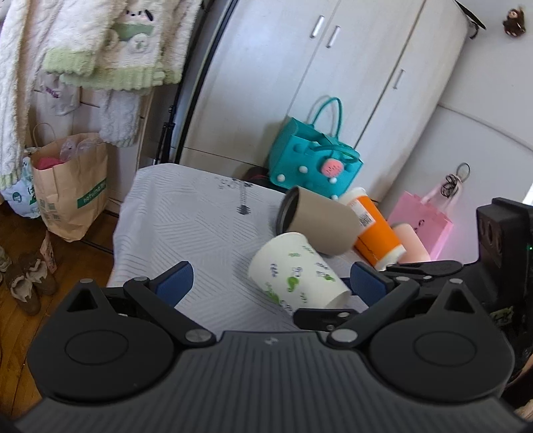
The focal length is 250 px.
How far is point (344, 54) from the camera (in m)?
0.778
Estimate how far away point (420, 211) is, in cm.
92.7
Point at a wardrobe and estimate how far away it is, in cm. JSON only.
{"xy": [265, 62], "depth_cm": 75.6}
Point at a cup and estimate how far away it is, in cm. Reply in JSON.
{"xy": [287, 268], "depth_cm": 20.6}
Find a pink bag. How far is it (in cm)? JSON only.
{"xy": [430, 221], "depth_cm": 86.3}
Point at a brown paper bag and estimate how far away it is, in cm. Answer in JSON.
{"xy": [71, 191], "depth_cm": 63.3}
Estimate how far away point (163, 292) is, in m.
0.100
